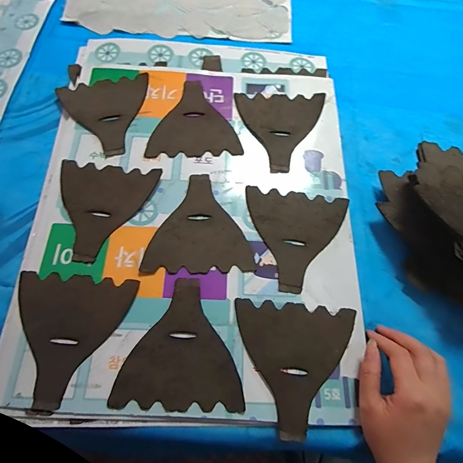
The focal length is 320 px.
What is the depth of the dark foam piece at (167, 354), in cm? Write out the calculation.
Edges: (107, 400), (244, 399)
Physical span ≈ 14.6 cm
Span in pixels = √((244 − 107)² + (400 − 399)²) = 137 px
Distance = focal length × physical span / span in pixels = 320 × 14.6 / 137 = 34.1 cm
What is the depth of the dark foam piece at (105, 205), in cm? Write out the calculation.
Edges: (90, 163), (90, 263)
Physical span ≈ 12.4 cm
Span in pixels = 263 − 163 = 100 px
Distance = focal length × physical span / span in pixels = 320 × 12.4 / 100 = 39.7 cm
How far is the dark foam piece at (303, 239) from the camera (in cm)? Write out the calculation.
Edges: (295, 192), (295, 294)
Physical span ≈ 12.7 cm
Span in pixels = 294 − 192 = 102 px
Distance = focal length × physical span / span in pixels = 320 × 12.7 / 102 = 39.8 cm
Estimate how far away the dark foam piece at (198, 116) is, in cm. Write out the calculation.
Edges: (144, 152), (243, 152)
Physical span ≈ 14.3 cm
Span in pixels = 243 − 144 = 99 px
Distance = focal length × physical span / span in pixels = 320 × 14.3 / 99 = 46.2 cm
